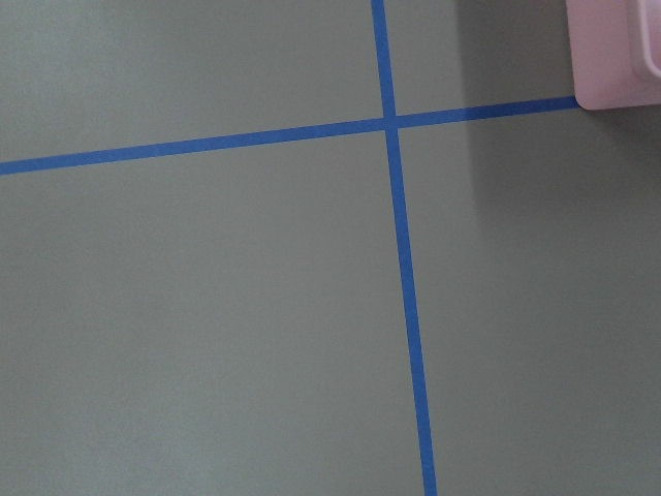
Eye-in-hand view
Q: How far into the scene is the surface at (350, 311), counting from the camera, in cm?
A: 38.1 centimetres.
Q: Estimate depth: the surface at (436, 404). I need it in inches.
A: 15.0 inches.
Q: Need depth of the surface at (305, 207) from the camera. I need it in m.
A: 0.380 metres.
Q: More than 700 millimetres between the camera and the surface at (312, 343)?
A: No.
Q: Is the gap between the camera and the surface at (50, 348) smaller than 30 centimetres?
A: No.
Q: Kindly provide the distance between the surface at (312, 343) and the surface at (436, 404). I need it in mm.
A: 109 millimetres.
